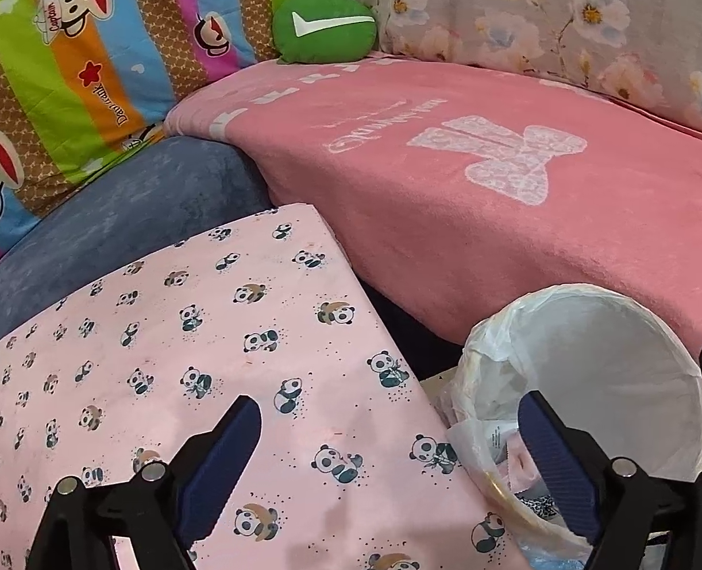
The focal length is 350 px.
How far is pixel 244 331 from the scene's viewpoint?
331 mm

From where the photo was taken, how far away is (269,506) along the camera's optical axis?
21.4cm

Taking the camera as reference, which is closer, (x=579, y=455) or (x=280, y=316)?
(x=579, y=455)

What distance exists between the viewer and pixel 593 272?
11.59 inches

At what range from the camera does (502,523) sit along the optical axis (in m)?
0.186

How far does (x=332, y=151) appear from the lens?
19.46 inches

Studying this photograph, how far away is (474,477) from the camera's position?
205mm

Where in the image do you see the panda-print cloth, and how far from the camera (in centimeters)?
[181, 360], 31.5 centimeters

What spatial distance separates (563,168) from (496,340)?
0.301 metres

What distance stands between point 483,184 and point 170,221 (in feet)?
1.890

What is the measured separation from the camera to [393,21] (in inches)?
35.17

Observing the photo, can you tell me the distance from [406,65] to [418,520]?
3.378 ft

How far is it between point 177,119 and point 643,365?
112.9 cm

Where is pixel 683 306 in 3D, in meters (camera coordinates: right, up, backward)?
(0.329, -0.018, -0.235)

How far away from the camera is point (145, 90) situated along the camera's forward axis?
29.64 inches

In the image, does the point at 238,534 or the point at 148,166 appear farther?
the point at 148,166

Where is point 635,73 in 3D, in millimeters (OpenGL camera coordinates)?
(655, 525, -521)

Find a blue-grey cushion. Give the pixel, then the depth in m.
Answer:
(112,228), 0.567 m

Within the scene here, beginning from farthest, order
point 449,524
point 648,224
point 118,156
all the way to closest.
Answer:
point 118,156, point 648,224, point 449,524
